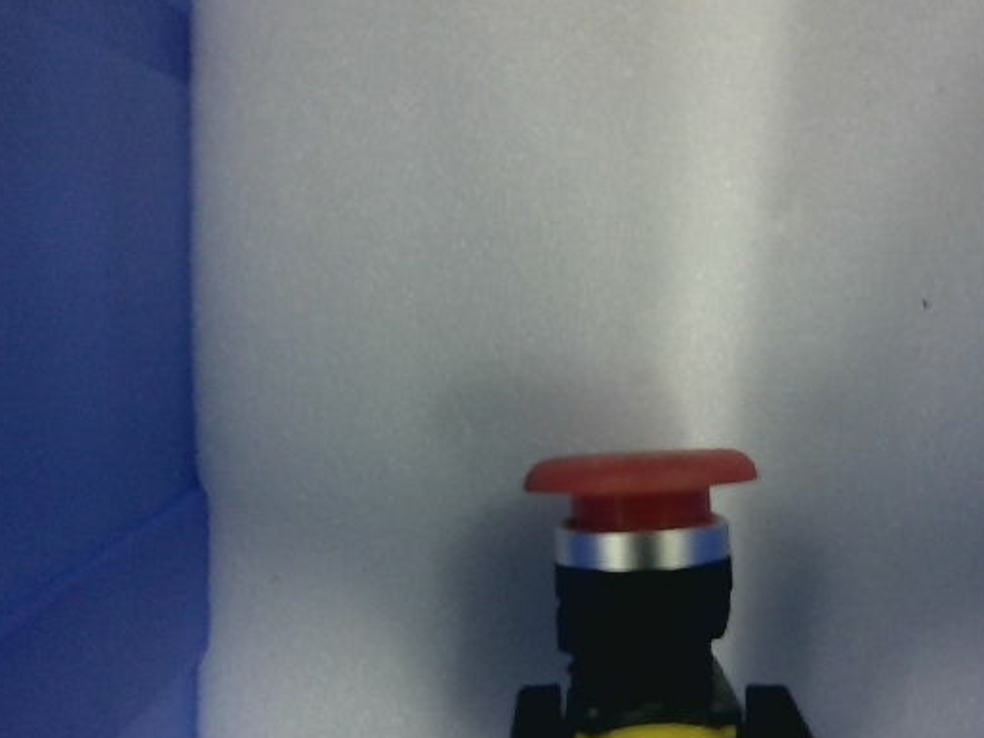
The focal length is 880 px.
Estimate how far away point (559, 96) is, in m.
0.16
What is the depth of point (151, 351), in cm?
15.1
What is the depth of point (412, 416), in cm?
17.2
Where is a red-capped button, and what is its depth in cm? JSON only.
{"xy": [641, 491], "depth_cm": 14.0}
